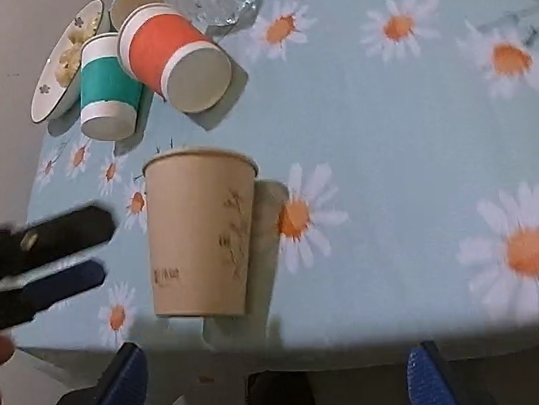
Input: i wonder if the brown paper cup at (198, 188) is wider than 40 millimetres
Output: yes
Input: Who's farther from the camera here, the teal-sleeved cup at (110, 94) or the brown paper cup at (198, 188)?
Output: the teal-sleeved cup
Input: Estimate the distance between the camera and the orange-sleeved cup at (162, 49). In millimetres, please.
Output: 297 millimetres
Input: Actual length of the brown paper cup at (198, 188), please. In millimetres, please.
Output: 88 millimetres
